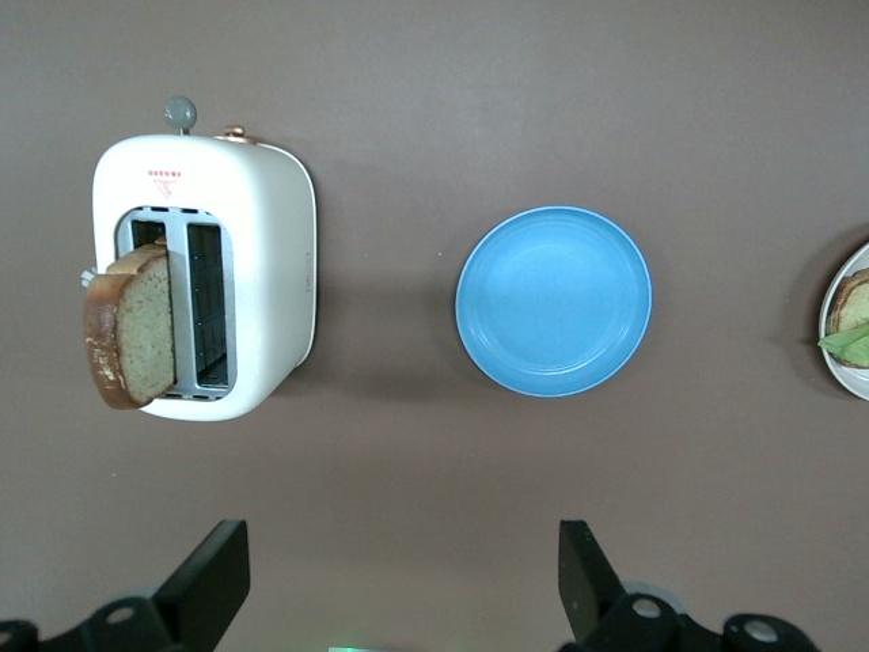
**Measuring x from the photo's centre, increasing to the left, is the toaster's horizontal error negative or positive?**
positive

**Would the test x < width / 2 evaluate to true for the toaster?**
yes

